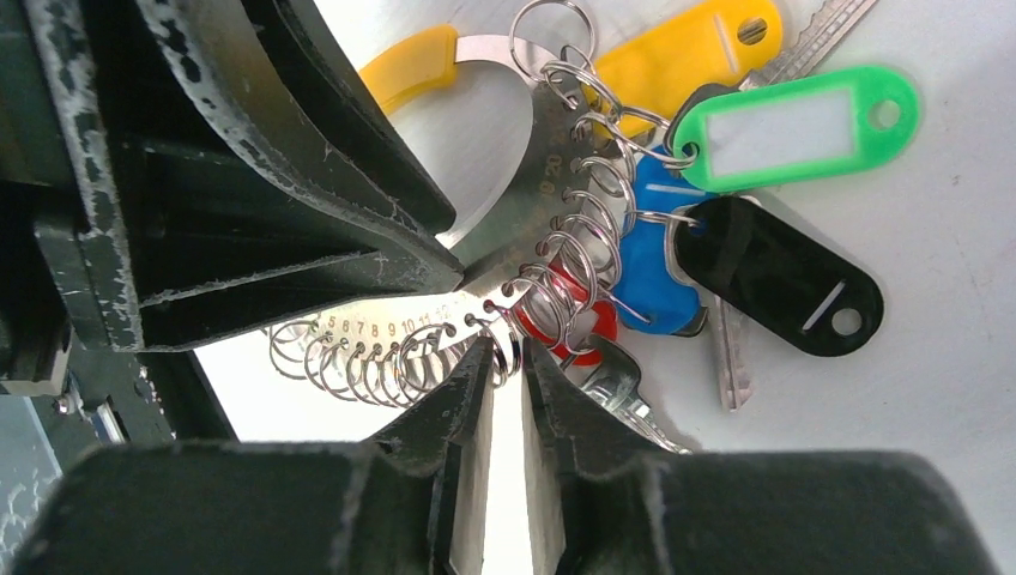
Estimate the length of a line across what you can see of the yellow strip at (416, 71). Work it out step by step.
Physical span: about 1.7 cm
Opposite edges: (402, 41), (426, 90)
Apparent span = sqrt((426 - 402)^2 + (90 - 41)^2) = 55 px
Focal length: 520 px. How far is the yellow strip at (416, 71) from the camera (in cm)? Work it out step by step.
Distance from the camera = focal length * physical span / apparent span = 520 * 1.7 / 55 = 16.1 cm
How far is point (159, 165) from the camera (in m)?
0.08
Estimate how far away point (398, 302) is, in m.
0.17
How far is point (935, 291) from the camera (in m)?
0.11
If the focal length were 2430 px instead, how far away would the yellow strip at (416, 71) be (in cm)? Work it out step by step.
Distance from the camera = focal length * physical span / apparent span = 2430 * 1.7 / 55 = 75.1 cm
